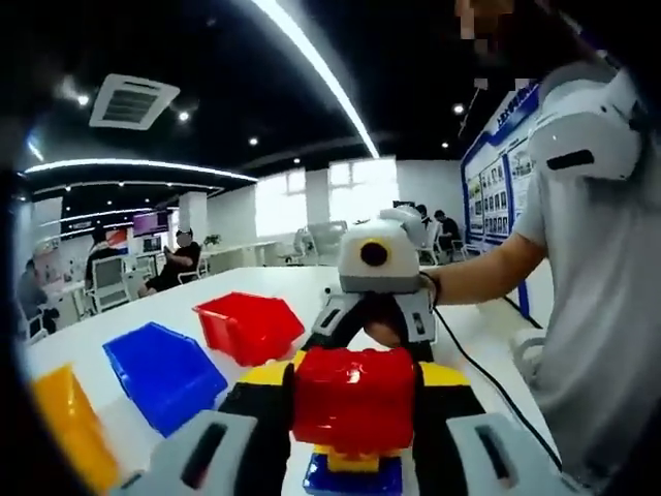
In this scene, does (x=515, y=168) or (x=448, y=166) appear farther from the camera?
(x=448, y=166)

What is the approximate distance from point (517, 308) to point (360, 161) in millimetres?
4364

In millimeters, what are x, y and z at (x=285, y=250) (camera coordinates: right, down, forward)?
(-1351, -357, 4731)

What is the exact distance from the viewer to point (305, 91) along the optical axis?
2.11m

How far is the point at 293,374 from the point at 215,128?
3774 mm

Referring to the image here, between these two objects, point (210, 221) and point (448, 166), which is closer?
point (448, 166)

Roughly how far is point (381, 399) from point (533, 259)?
1.250 ft

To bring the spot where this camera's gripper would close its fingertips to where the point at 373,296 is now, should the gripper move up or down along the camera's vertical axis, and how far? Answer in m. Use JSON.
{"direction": "up", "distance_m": 0.022}

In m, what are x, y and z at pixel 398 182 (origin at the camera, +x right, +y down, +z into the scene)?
(1.163, -1.882, 4.528)

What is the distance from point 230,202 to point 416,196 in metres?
4.88

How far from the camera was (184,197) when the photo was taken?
14.681ft

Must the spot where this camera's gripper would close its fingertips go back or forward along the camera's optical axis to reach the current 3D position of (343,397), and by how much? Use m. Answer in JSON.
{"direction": "back", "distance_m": 0.032}

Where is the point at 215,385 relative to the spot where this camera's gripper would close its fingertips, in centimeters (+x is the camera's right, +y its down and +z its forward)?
(-14.9, 8.7, 6.7)

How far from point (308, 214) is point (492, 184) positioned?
3958 mm

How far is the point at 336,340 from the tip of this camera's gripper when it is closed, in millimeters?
61

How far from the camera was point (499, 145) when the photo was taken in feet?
6.54

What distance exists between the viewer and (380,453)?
0.267ft

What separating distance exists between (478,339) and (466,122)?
3968 millimetres

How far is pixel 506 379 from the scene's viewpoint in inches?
7.70

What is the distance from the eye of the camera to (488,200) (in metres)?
2.74

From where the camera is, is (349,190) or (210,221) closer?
(349,190)

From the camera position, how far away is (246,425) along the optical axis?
0.161 ft

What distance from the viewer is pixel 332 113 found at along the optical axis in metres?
2.79

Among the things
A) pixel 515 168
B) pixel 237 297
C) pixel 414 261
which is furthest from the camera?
pixel 515 168

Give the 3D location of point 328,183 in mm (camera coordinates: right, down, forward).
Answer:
(-405, -1957, 4867)

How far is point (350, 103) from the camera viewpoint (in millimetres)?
2200

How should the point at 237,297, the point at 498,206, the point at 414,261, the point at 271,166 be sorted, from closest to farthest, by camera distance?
1. the point at 414,261
2. the point at 237,297
3. the point at 498,206
4. the point at 271,166
